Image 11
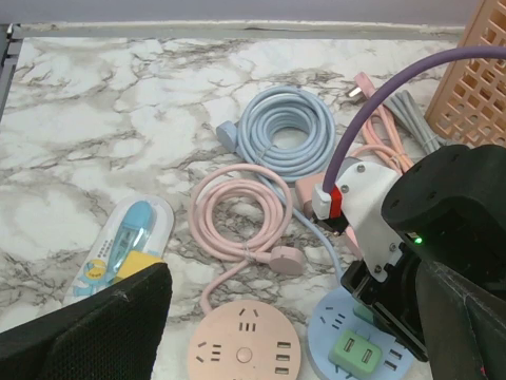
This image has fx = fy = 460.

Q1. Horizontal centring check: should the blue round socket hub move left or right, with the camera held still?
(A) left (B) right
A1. (A)

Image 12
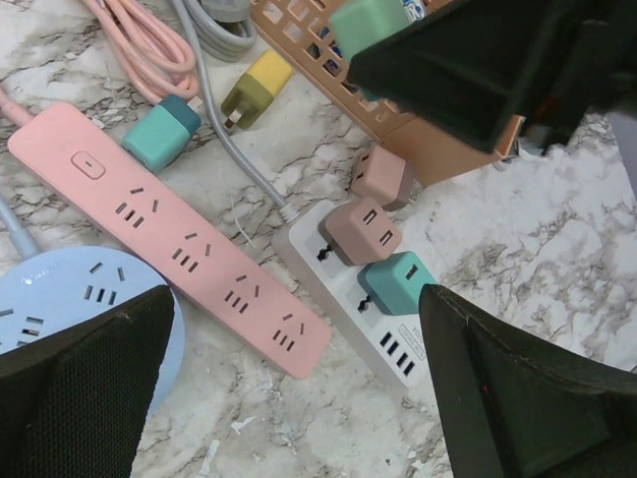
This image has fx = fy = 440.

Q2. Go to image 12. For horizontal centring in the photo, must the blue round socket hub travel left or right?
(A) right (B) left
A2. (A)

